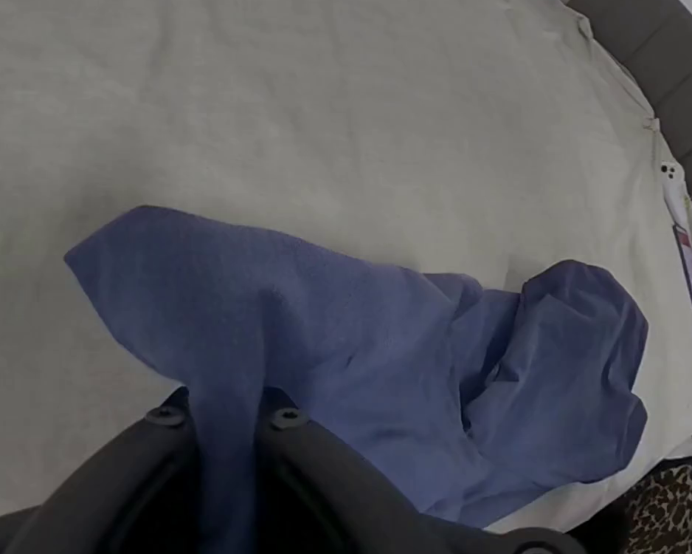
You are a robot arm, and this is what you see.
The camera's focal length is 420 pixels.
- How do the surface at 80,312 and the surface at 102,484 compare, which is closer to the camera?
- the surface at 102,484
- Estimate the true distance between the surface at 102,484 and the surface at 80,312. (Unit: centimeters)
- 12.8 cm
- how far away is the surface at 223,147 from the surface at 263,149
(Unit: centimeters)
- 2.6 cm
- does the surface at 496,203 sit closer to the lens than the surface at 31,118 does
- no
